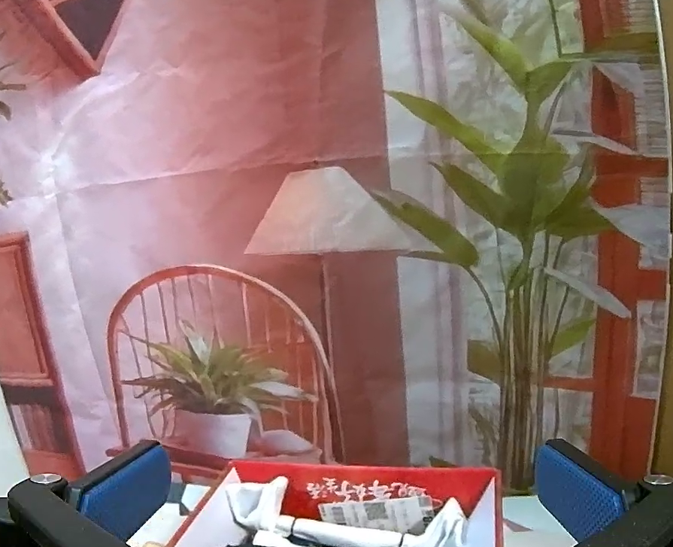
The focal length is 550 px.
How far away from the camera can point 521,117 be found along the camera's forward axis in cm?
71.6

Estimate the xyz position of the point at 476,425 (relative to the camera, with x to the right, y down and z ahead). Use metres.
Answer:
(0.216, 0.233, 0.827)

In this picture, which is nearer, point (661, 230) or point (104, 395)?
point (661, 230)

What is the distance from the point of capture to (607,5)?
64.8cm

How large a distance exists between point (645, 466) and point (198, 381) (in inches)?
29.85

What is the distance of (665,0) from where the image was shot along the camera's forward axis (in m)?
0.616

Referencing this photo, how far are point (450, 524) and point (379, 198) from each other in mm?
446

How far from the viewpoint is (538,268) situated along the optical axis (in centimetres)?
75.3

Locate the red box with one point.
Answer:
(482, 527)

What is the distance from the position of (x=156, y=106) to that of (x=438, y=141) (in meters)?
0.441

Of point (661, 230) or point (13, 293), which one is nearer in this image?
point (661, 230)

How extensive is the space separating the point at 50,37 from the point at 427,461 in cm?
98.7

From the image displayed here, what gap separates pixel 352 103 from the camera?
0.767 m

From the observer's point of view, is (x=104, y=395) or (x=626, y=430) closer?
(x=626, y=430)

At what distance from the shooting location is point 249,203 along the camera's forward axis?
83.5 cm

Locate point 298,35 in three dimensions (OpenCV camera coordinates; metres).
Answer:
(-0.055, -0.344, 0.760)

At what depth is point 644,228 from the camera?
700 millimetres

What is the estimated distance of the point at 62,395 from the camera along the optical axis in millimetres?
1013
